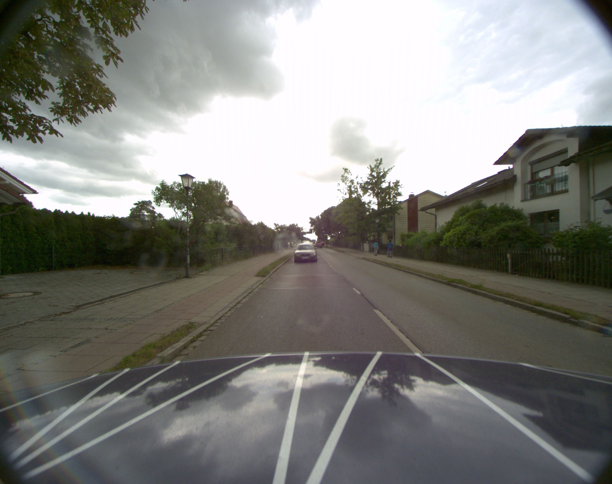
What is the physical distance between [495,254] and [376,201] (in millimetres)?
24907

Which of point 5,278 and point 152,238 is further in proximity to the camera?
point 152,238

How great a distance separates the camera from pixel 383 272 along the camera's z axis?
11.4 metres

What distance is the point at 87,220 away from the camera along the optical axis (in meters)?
11.4

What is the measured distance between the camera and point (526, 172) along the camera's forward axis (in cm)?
1199

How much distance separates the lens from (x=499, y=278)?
8.34 m

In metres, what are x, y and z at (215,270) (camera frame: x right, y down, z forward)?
(-4.96, 1.40, 11.63)

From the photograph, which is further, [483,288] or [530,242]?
[530,242]

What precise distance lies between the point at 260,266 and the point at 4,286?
30.7ft

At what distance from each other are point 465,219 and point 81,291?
16973mm

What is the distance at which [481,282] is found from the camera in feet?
25.3

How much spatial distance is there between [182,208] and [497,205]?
61.6 ft

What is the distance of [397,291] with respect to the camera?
6997 millimetres

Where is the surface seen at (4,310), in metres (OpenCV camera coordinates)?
(-6.72, 1.46, 4.77)

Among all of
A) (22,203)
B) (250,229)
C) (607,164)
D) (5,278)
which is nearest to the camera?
(22,203)

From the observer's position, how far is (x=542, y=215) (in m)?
11.1

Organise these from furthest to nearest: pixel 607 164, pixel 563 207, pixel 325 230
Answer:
pixel 325 230, pixel 563 207, pixel 607 164

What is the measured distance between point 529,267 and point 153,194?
17446mm

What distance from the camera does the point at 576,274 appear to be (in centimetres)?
627

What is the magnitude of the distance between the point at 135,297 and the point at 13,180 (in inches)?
504

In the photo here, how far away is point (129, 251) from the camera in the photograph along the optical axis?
11.8m

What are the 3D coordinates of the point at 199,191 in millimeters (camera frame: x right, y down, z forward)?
(-5782, -2847, 11527)

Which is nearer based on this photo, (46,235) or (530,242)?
(530,242)
